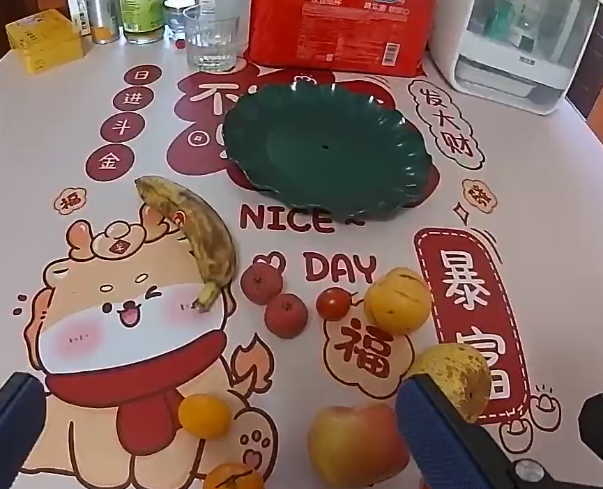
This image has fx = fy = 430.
Of the spot at pixel (83, 60) and the spot at pixel (31, 112), the one in front from the camera's view is the spot at pixel (31, 112).
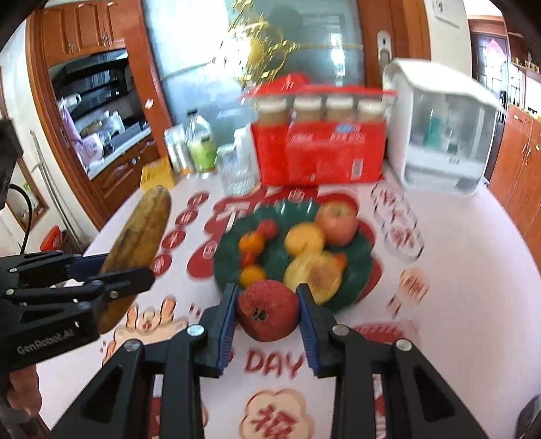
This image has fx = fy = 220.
Of the spot at pixel (196, 269) and the spot at pixel (208, 388), the one in front from the camera's view is the spot at pixel (208, 388).
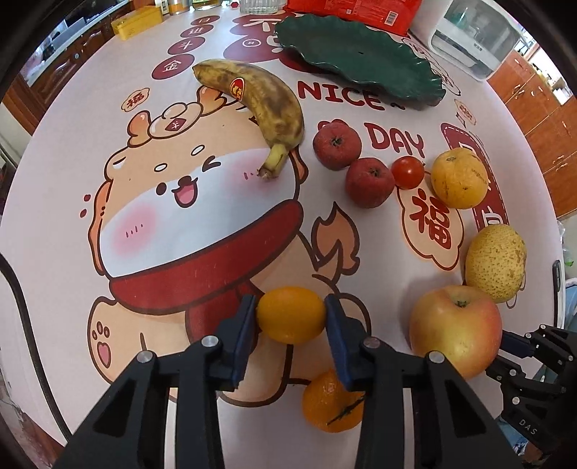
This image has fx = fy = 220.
Of the spot at pixel (440, 91) and the spot at pixel (202, 119), the one in front from the camera's view is the spot at pixel (202, 119).
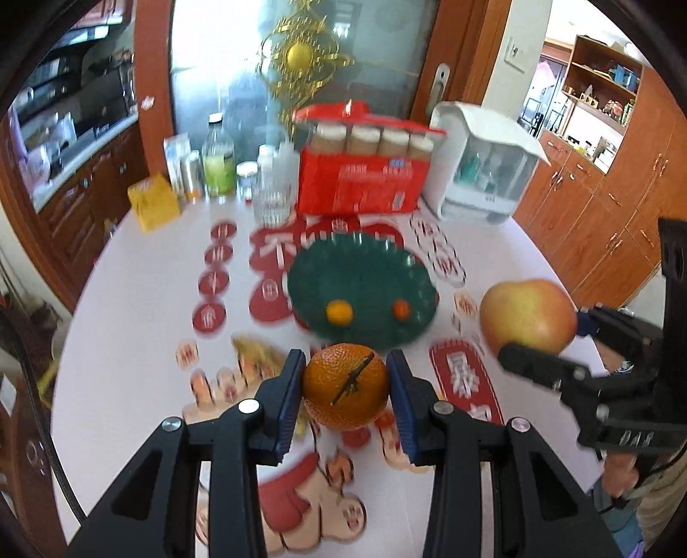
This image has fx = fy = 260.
Of the spot at pixel (207, 332) and the spot at pixel (278, 280), the one in front from the camera's view is the spot at pixel (207, 332).
